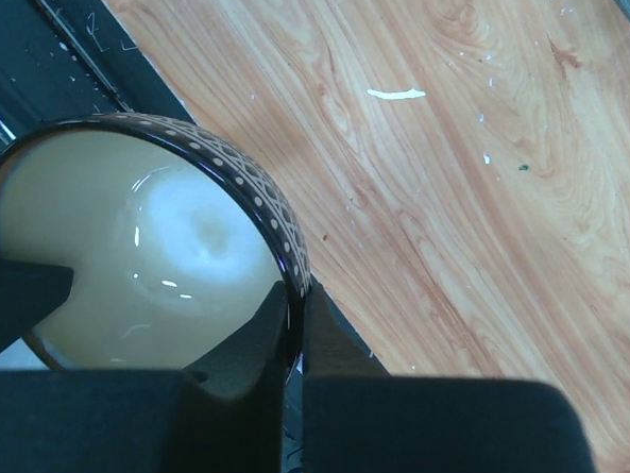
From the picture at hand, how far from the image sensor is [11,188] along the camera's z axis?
0.146 meters

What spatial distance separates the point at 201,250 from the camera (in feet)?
0.603

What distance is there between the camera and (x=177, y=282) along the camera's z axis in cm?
18.6

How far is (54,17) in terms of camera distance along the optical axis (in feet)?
0.845

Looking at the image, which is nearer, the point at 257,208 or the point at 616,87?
the point at 257,208

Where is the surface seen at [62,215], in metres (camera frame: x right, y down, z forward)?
(-0.090, -0.008, 0.162)

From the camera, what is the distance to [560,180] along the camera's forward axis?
29.2 centimetres

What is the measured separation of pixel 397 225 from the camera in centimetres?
30.5

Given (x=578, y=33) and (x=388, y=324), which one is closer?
(x=578, y=33)

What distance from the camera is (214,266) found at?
185 millimetres

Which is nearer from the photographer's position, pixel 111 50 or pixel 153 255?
pixel 153 255

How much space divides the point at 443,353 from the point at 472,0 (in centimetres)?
23.9

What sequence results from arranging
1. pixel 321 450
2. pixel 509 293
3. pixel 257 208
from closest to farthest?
1. pixel 321 450
2. pixel 257 208
3. pixel 509 293

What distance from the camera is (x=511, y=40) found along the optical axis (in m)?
0.261

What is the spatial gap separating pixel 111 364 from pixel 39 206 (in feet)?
0.214

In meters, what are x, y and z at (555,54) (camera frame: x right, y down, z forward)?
(0.140, -0.106, 0.263)

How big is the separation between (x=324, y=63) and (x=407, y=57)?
0.048 meters

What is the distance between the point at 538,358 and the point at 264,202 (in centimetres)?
30.6

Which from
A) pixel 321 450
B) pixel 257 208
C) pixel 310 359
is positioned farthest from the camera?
pixel 257 208

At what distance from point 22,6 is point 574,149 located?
33.7cm

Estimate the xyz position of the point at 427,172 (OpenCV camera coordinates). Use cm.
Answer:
(7.2, -4.1, 29.1)

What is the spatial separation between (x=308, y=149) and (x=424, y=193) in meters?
0.080

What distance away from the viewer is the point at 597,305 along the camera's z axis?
328 mm
